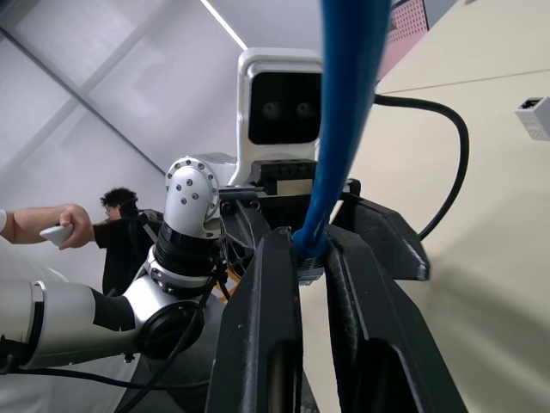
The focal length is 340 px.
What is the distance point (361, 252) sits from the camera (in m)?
0.08

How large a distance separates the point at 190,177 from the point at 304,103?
133mm

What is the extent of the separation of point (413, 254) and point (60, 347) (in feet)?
0.93

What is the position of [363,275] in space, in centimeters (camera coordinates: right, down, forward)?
(1.9, 1.4, 7.0)

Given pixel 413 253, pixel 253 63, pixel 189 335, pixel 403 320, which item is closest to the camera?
pixel 403 320

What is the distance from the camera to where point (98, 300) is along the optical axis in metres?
0.29

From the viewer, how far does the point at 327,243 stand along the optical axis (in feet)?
0.28

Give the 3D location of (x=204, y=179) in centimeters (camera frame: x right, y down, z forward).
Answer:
(-5.2, -2.1, 26.8)

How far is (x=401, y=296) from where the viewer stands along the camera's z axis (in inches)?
2.64

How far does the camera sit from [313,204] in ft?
0.24

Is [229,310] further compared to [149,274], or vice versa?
[149,274]

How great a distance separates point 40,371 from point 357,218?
287 millimetres

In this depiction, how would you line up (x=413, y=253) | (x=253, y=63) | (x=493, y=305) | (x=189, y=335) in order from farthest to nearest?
(x=189, y=335), (x=493, y=305), (x=253, y=63), (x=413, y=253)

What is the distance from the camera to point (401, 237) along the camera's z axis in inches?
4.48

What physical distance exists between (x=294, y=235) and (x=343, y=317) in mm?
29

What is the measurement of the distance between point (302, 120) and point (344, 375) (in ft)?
0.44

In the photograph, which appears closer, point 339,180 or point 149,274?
point 339,180

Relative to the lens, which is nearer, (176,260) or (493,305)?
(493,305)

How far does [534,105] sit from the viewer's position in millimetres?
257

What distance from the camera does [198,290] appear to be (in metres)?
0.33

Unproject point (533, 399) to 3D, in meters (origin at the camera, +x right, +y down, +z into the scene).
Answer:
(0.130, 0.096, 0.166)

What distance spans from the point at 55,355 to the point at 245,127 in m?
0.24

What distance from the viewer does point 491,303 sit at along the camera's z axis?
0.703ft
